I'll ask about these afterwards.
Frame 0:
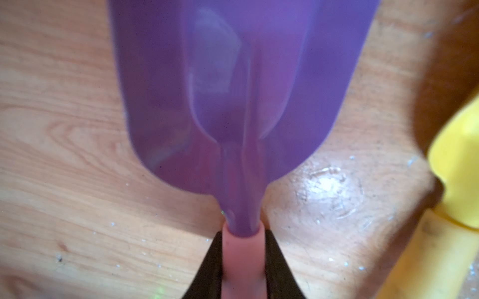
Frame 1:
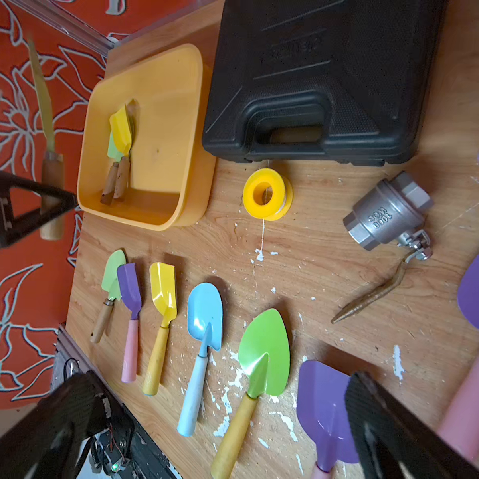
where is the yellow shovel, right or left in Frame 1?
left
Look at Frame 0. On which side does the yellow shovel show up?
right
